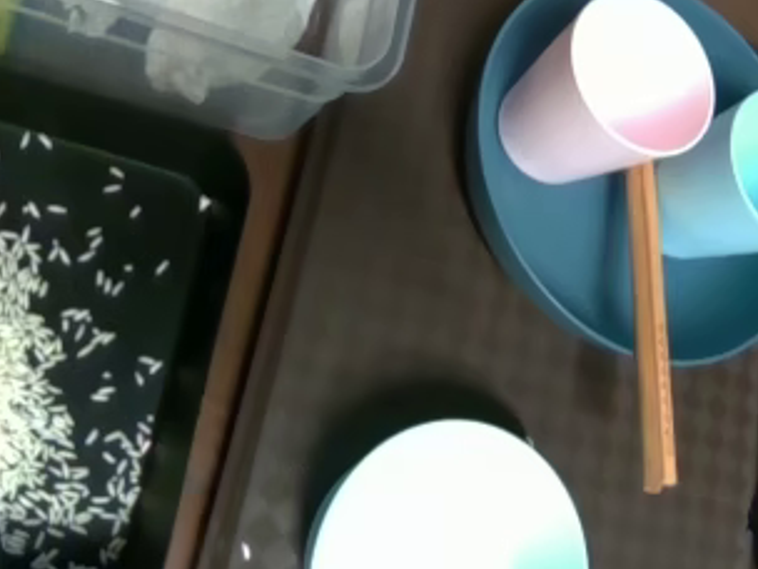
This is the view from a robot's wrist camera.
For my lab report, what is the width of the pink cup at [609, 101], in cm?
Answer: Best guess: 9.5 cm.
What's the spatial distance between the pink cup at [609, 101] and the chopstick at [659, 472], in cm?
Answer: They're about 15.8 cm apart.
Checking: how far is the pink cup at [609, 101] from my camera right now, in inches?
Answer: Its depth is about 14.0 in.
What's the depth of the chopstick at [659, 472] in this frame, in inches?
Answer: Depth: 12.9 in.
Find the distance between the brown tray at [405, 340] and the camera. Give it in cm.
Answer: It's 37.7 cm away.
